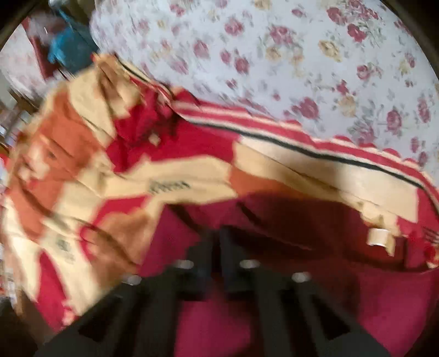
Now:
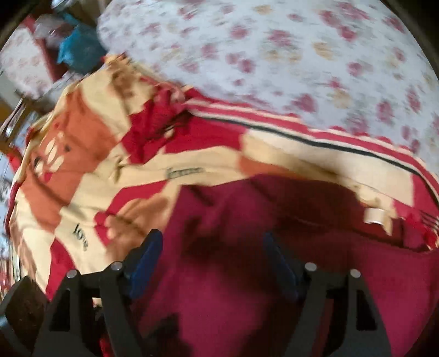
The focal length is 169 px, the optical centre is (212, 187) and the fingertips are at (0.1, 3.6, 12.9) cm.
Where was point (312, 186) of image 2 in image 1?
[313, 206]
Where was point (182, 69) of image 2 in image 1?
[171, 69]
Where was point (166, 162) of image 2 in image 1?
[150, 173]
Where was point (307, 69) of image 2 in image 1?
[311, 70]
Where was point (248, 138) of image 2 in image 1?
[241, 147]
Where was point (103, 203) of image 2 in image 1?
[86, 215]
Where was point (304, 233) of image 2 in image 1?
[301, 260]
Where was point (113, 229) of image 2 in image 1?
[95, 244]
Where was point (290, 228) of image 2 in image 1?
[286, 254]
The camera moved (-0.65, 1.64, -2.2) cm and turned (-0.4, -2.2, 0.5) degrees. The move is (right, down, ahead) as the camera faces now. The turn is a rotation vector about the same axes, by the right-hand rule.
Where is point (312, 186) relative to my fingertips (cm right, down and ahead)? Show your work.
Same point in image 1: (313, 206)
Lens distortion: too large to triangulate
Depth by eye ≈ 14.3 cm
Right of the camera ≈ 9.7 cm
Down from the camera ≈ -0.1 cm
From the fingertips = (right, down, depth) − fingertips = (9.7, -0.1, 14.3) − (0.1, 3.6, 12.9) = (9.6, -3.7, 1.4) cm
Between the fingers? no
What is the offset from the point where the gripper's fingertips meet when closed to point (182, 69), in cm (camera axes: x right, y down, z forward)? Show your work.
Same point in image 1: (171, 69)
Lens distortion: too large to triangulate
Depth by eye ≈ 23.5 cm
Right of the camera ≈ -5.1 cm
Down from the camera ≈ -20.3 cm
From the fingertips = (right, down, depth) − fingertips = (-5.1, -20.3, 23.5) − (0.1, 3.6, 12.9) = (-5.2, -23.9, 10.6) cm
Between the fingers? no
